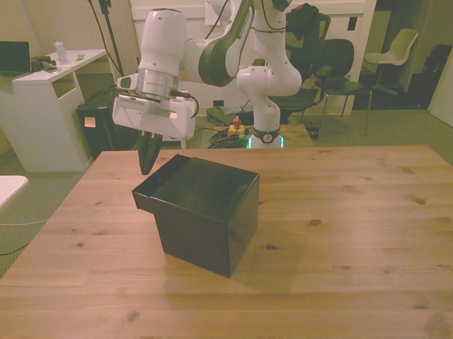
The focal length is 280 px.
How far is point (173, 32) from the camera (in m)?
0.545
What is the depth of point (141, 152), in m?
0.614
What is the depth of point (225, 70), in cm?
58.0
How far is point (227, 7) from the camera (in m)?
0.665
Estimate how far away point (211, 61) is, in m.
0.567
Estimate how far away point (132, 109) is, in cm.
60.5
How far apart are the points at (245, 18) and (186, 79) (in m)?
0.193
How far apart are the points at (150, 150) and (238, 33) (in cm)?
32.2
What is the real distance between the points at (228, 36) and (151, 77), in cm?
18.8
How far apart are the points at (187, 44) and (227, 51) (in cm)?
10.2
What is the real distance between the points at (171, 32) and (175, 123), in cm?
17.8
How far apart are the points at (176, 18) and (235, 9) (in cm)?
16.3
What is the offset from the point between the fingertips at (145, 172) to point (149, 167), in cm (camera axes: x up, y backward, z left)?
1.1, 0.7, -1.2
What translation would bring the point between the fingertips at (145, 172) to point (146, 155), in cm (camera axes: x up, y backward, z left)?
3.9, 1.8, -0.7
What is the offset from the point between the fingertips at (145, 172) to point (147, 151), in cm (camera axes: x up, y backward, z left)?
4.7, 2.1, -1.1
